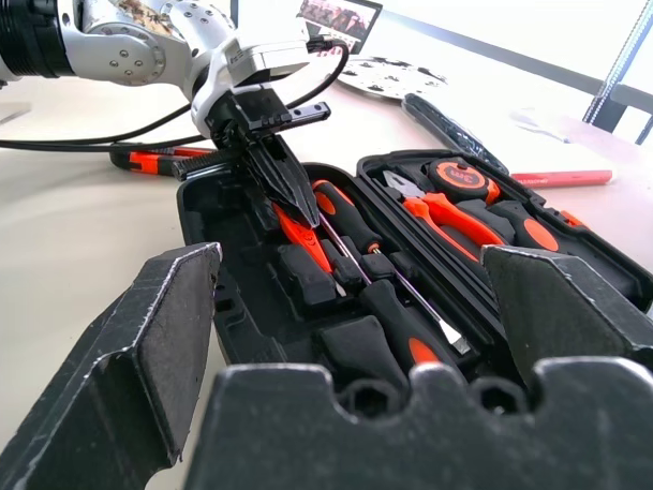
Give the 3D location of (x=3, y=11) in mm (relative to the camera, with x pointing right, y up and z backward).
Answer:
(-196, 142, -254)

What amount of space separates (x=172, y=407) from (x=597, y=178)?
0.56 metres

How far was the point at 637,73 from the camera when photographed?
0.69 metres

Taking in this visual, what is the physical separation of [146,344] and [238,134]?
0.24 m

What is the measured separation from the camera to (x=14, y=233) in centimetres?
28.2

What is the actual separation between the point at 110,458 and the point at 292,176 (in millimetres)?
242

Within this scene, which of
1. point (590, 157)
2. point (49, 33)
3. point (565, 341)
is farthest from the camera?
point (590, 157)

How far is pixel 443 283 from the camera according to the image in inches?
10.15

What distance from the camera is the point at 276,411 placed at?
0.04 meters

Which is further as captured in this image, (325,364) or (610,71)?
(610,71)

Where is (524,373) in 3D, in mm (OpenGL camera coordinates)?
(39, -25, -82)

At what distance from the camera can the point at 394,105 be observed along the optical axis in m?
0.63

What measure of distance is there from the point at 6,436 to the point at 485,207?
33.5 centimetres

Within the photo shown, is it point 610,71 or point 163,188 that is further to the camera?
point 610,71

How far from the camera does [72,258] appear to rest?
0.27m

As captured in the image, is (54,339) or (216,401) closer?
(216,401)

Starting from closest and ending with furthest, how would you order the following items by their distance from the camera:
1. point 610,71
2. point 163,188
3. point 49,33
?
point 49,33 → point 163,188 → point 610,71

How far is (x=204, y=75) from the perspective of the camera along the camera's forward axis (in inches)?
11.34

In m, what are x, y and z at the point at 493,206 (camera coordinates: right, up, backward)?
(0.139, 0.032, -0.351)

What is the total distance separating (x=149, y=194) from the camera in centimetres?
34.0

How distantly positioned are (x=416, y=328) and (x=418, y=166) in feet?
0.65

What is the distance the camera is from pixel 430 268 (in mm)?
265

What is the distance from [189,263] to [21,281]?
234 millimetres
